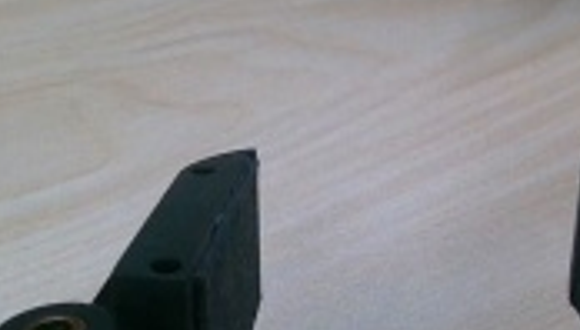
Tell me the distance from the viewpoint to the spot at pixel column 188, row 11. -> around 0.196 meters
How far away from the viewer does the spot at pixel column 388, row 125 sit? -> around 0.173 meters
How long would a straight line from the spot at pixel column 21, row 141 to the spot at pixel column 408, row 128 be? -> around 0.089 meters
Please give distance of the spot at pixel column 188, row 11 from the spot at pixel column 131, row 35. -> around 0.016 meters
